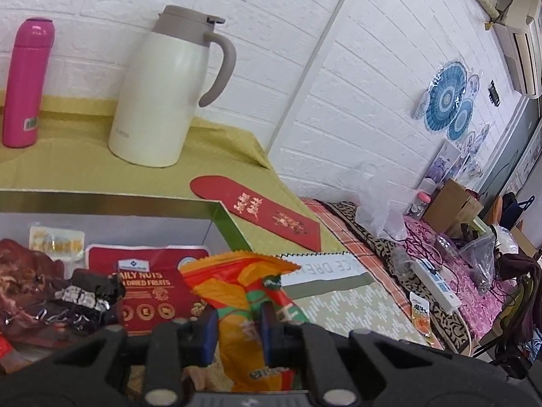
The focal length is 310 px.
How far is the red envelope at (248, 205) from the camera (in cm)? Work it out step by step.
Real size ≈ 22.9 cm
Edge pixels: (194, 178), (321, 241)
Apparent size = sqrt((321 - 194)^2 + (241 - 178)^2) = 142 px
Distance from the camera = focal length * real size / apparent size = 310 * 22.9 / 142 = 50.0 cm
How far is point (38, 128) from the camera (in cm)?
40.1
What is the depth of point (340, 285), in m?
0.408
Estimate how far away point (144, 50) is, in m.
0.371
